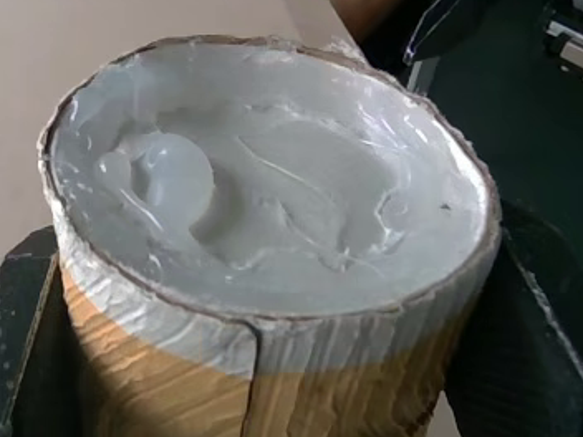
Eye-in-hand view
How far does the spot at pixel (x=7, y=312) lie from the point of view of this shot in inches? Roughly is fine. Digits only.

3

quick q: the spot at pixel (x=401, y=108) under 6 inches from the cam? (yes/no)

yes

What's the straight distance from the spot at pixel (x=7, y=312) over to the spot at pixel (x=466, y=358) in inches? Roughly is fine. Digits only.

2

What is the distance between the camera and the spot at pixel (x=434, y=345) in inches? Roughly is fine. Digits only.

3

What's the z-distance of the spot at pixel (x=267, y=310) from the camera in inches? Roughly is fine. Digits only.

2

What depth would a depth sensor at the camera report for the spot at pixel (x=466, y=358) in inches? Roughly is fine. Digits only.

3

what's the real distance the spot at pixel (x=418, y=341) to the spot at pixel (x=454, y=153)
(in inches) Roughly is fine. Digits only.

1

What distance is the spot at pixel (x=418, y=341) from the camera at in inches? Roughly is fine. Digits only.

3

